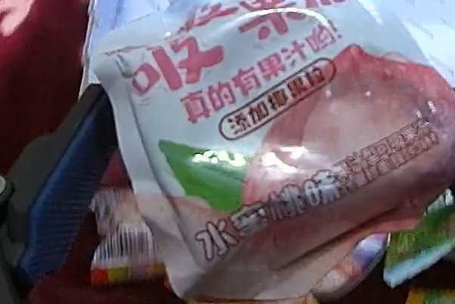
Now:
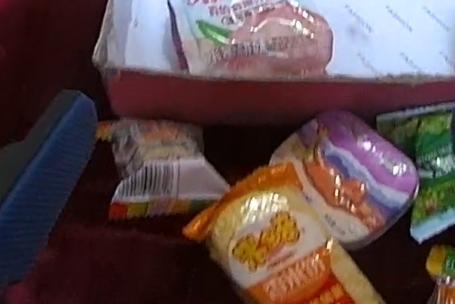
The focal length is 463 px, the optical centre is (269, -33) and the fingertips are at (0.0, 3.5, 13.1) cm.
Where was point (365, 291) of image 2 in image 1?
out of view
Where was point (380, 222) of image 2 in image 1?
[356, 270]
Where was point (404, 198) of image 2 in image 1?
[378, 244]
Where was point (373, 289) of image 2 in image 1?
out of view
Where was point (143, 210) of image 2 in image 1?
[123, 275]
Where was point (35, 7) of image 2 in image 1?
[15, 79]
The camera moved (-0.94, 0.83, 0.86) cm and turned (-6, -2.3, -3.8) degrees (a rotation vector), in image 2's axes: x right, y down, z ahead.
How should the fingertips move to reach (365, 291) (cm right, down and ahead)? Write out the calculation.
Match in image 1: out of view, so can't triangulate
Depth ≈ 13.3 cm
Right of the camera ≈ 3.4 cm
Down from the camera ≈ 11.6 cm
Offset = (right, down, depth) − fingertips = (3.4, 11.6, 13.3) − (0.0, 3.5, 13.1) = (3.4, 8.1, 0.2) cm
Would closing now pinch that exact spot? no
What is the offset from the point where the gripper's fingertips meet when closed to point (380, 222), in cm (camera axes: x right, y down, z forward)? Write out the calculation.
Match in image 1: (356, 270)
Lens distortion: too large to triangulate
Depth ≈ 15.5 cm
Right of the camera ≈ 4.3 cm
Down from the camera ≈ 9.8 cm
Offset = (right, down, depth) − fingertips = (4.3, 9.8, 15.5) − (0.0, 3.5, 13.1) = (4.3, 6.3, 2.4) cm
Would closing now pinch that exact spot? no
